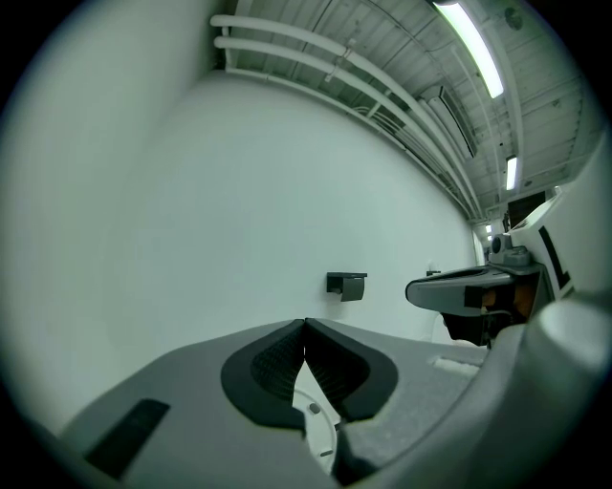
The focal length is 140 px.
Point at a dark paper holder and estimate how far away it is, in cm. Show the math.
Location: (347, 284)
Endpoints: (327, 287), (363, 287)
Size in pixels = 363 - 327 = 36 px
Real size ≈ 18.3 cm
Distance = focal length * real size / size in pixels = 140 * 18.3 / 36 = 71.2 cm
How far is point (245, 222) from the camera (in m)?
0.621
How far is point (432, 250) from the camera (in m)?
1.361
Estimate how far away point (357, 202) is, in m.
0.940
